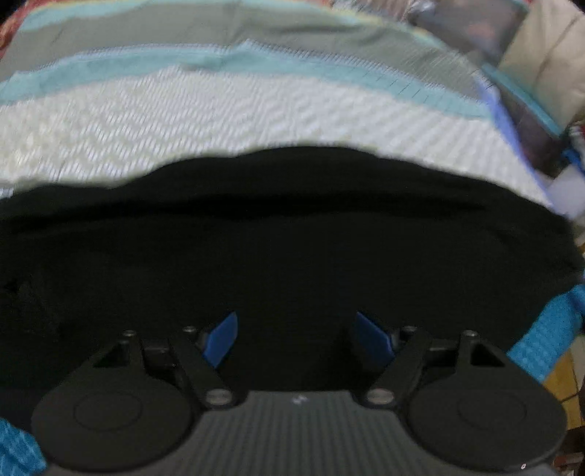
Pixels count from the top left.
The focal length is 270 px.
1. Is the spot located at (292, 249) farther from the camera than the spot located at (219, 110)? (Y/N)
N
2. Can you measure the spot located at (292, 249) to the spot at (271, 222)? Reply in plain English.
It comes to 25 mm.
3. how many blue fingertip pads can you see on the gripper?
There are two blue pads visible.
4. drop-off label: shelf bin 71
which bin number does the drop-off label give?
The label gives bin 71.
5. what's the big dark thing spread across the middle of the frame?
It's a piece of black fabric, possibly a garment, laid out flat.
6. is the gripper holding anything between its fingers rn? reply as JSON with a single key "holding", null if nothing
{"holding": null}
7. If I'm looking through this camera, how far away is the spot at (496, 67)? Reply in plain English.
Close to 560 mm.
